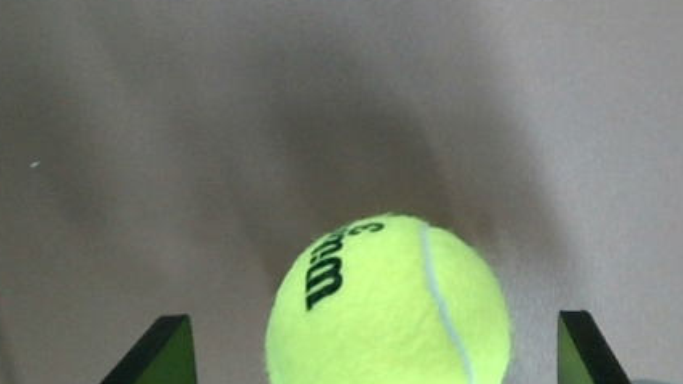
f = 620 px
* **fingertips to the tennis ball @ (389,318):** 2 centimetres.
